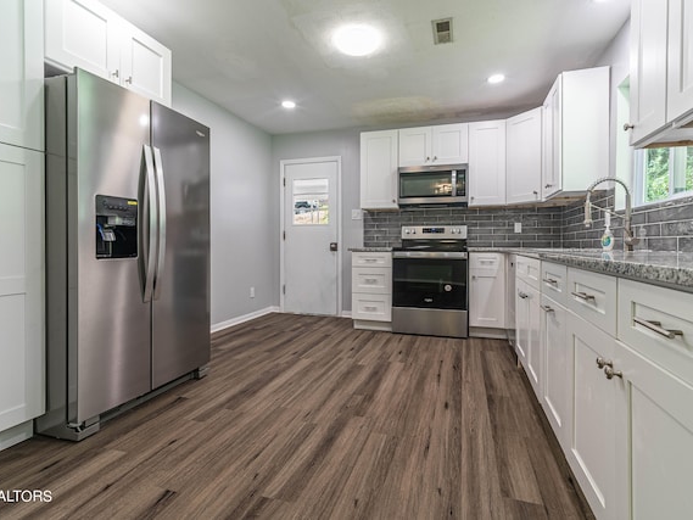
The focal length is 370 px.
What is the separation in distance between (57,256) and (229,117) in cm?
296

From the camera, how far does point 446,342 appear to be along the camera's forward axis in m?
3.59

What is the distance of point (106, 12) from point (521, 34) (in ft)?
8.91

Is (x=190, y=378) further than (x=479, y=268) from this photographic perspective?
No

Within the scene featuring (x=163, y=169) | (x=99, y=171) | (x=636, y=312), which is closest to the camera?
(x=636, y=312)

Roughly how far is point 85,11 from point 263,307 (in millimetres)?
3602

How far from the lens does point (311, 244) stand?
4.98 meters

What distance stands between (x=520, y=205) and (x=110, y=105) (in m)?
3.74

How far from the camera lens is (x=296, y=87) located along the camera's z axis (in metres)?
3.54

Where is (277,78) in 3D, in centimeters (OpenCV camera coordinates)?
(-65, -167, 336)

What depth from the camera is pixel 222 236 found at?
404 centimetres

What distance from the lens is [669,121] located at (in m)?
1.25

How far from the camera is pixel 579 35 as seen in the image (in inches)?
107

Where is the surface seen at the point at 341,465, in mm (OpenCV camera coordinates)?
(-23, 878, 1561)

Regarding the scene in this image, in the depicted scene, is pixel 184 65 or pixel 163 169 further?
pixel 184 65

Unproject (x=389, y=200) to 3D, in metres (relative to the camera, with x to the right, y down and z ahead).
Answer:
(0.49, -0.69, 4.25)

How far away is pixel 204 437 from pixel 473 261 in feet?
9.69

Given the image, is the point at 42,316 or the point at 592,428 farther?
the point at 42,316

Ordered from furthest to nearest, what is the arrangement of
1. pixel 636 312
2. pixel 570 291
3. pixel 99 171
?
pixel 99 171 → pixel 570 291 → pixel 636 312

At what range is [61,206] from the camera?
170 centimetres

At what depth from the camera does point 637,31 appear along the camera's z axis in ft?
5.08

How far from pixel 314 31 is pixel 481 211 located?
271 cm

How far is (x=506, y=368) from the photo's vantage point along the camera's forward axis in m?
2.84
